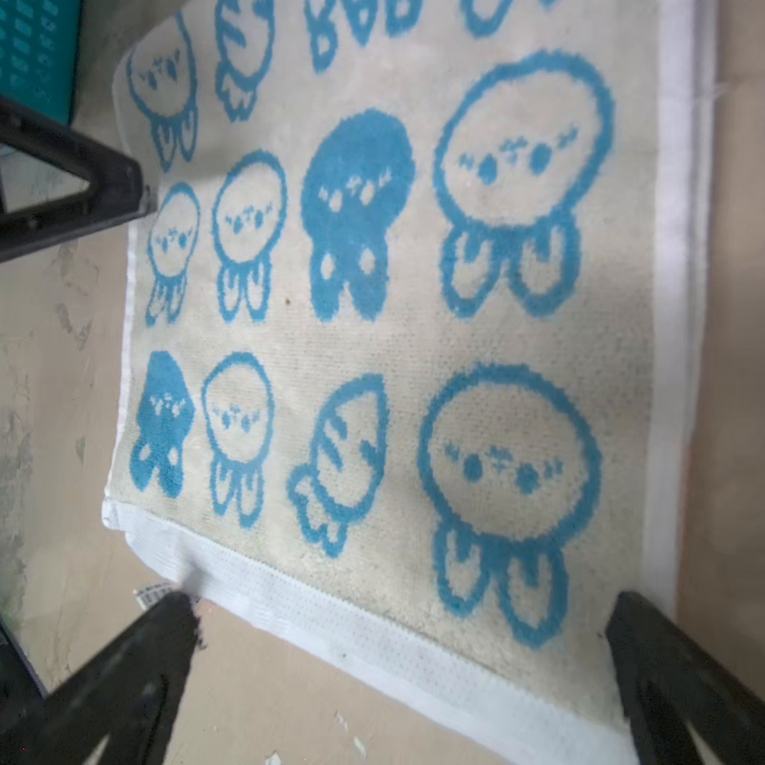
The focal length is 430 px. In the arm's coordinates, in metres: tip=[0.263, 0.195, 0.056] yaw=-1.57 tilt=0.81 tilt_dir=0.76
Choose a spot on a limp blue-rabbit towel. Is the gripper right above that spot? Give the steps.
Limp blue-rabbit towel: at (403, 437)
Going straight down, the gripper lands at: (477, 570)
Gap right in the image ~ -0.023 m
Gap up in the image ~ 0.036 m
Image right, in the arm's axes = (cos(yaw), sin(yaw)) = (cos(-1.57), sin(-1.57)) = (0.001, -1.000)
Image up, in the arm's axes = (-sin(yaw), cos(yaw)) = (1.000, 0.001)
Move = gap right * image right + gap up * image up = -0.023 * (0.001, -1.000) + 0.036 * (1.000, 0.001) = (0.036, 0.023) m
Goal = tip + move = (0.263, 0.195) + (0.036, 0.023) = (0.299, 0.218) m
Length of the move = sqrt(0.036**2 + 0.023**2) = 0.043 m
Lined up (within 0.02 m)? 0.043 >= 0.02, so no
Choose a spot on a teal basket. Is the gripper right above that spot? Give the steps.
Teal basket: at (7, 43)
Going straight down, the gripper lands at: (477, 570)
Gap right in the image ~ -0.293 m
Gap up in the image ~ 0.263 m
Image right, in the arm's axes = (cos(yaw), sin(yaw)) = (cos(-1.57), sin(-1.57)) = (0.001, -1.000)
Image up, in the arm's axes = (-sin(yaw), cos(yaw)) = (1.000, 0.001)
Move = gap right * image right + gap up * image up = -0.293 * (0.001, -1.000) + 0.263 * (1.000, 0.001) = (0.263, 0.293) m
Goal = tip + move = (0.263, 0.195) + (0.263, 0.293) = (0.526, 0.488) m
Length of the move = sqrt(0.263**2 + 0.293**2) = 0.394 m
Lined up (within 0.02 m)? 0.394 >= 0.02, so no
